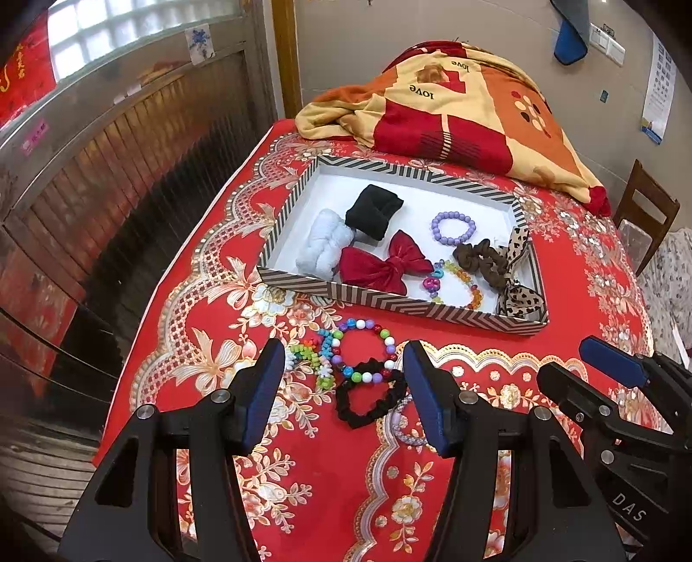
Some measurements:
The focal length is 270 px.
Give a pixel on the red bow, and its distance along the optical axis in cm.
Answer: 381,266, 28.5 cm
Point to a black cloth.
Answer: 374,210
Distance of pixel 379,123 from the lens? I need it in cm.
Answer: 43.3 cm
